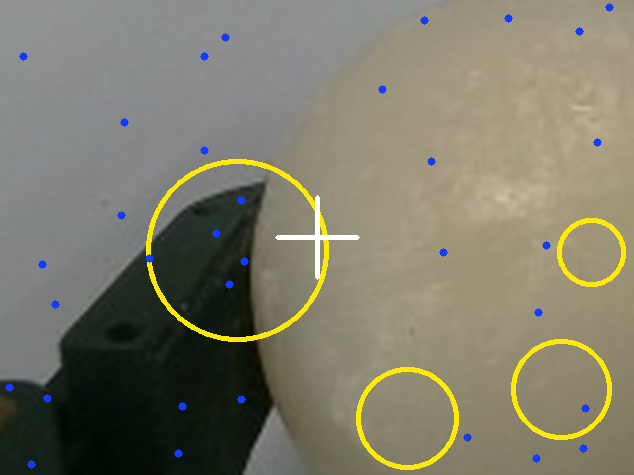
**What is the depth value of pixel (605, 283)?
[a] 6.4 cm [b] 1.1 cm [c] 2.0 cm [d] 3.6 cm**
[a] 6.4 cm

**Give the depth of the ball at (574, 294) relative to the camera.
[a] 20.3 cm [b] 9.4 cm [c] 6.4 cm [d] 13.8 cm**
[c] 6.4 cm

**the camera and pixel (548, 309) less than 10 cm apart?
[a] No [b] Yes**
[b] Yes

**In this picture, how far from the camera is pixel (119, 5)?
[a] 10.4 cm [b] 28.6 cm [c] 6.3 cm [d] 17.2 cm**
[d] 17.2 cm

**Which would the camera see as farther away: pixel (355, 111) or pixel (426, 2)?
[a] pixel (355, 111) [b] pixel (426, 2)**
[b] pixel (426, 2)

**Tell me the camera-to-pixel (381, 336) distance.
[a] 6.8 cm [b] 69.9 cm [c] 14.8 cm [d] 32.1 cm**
[a] 6.8 cm

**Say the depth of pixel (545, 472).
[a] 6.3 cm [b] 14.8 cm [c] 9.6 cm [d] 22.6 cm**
[a] 6.3 cm

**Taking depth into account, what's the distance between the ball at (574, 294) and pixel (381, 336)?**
1.6 cm

